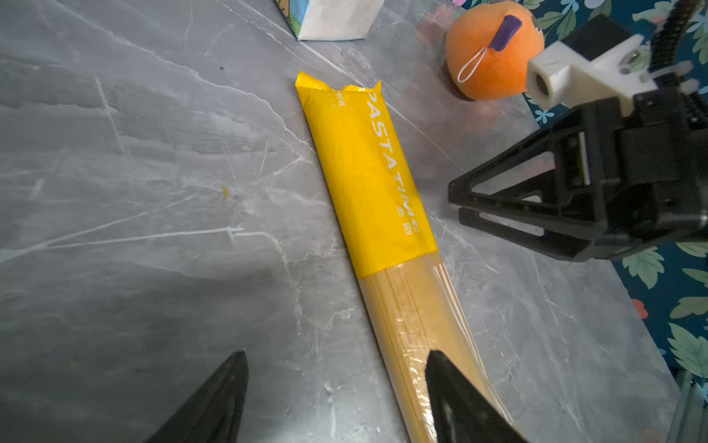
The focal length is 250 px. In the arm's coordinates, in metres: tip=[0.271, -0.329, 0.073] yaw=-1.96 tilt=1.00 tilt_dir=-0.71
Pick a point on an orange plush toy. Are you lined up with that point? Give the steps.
Orange plush toy: at (495, 35)
Going straight down, the gripper lands at: (289, 363)
Offset right in the picture ≈ 0.182 m
Offset up in the picture ≈ 0.303 m
Picture right, in the arm's axes = (cos(yaw), sin(yaw)) = (cos(-1.96), sin(-1.96)) = (-0.379, -0.925)
Picture up, in the arm's axes = (-sin(yaw), cos(yaw)) = (0.925, -0.379)
Move = offset right · picture right + offset up · picture up = 0.182 · (-0.379, -0.925) + 0.303 · (0.925, -0.379) = (0.211, -0.283) m
Goal = tip + move = (0.271, -0.329) + (0.211, -0.283) = (0.482, -0.612) m
Length of the move = √(0.211² + (-0.283)²) = 0.353 m
Lined up (within 0.02 m)? 0.353 ≥ 0.02, so no
